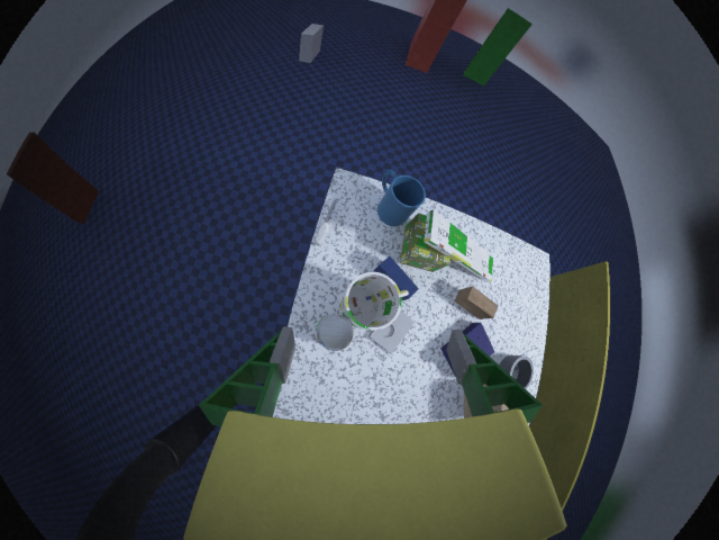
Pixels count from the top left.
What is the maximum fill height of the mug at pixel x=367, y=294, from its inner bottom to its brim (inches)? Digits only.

4.3

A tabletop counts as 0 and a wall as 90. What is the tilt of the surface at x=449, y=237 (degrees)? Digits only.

25

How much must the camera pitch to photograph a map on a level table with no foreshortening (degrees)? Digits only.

17

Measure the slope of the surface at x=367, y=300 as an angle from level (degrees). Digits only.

0

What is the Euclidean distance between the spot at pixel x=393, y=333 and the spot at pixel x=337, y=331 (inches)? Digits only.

7.0

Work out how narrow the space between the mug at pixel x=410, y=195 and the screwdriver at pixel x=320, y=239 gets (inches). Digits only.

3.6

